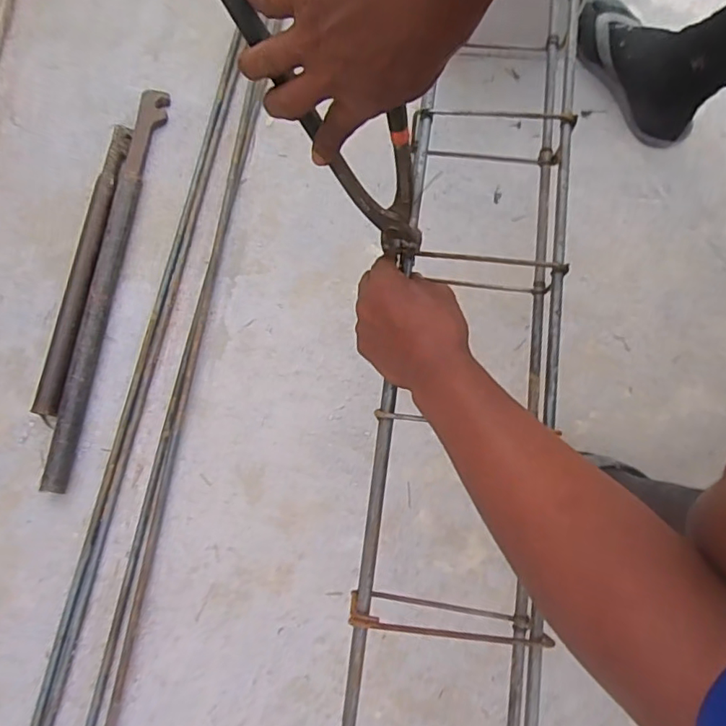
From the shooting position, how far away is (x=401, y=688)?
58.0 centimetres

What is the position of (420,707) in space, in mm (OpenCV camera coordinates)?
(62, 372, 575)

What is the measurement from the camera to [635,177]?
74.1cm

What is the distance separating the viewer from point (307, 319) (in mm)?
682

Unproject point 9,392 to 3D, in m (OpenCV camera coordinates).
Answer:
(-0.439, 0.036, 0.662)

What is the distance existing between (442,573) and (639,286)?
1.452 feet

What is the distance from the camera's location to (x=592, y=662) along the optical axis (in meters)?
0.24

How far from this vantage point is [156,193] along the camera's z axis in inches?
28.40

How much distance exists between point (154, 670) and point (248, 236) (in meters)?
0.53

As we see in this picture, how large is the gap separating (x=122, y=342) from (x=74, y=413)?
104mm

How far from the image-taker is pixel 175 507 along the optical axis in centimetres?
61.6

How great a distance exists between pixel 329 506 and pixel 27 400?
39.6cm

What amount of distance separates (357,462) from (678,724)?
443 mm

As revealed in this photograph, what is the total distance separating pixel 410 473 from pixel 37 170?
658mm

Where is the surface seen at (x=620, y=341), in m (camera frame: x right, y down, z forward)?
(0.328, -0.027, 0.677)

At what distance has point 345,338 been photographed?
2.202 ft

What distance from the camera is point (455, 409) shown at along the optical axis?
1.128 feet

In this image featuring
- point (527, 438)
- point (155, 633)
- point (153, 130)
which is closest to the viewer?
point (527, 438)

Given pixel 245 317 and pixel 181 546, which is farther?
pixel 245 317

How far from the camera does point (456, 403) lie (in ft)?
1.12

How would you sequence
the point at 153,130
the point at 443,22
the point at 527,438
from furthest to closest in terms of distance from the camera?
the point at 153,130
the point at 527,438
the point at 443,22

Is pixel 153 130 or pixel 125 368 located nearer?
pixel 125 368

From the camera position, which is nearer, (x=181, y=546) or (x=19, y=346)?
(x=181, y=546)
